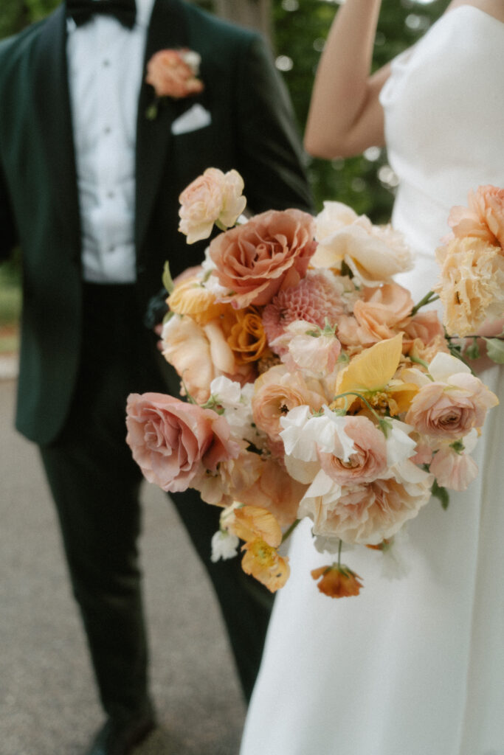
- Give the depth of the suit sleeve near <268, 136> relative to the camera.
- 2.15 meters
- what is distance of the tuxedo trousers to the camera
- 2.30 meters
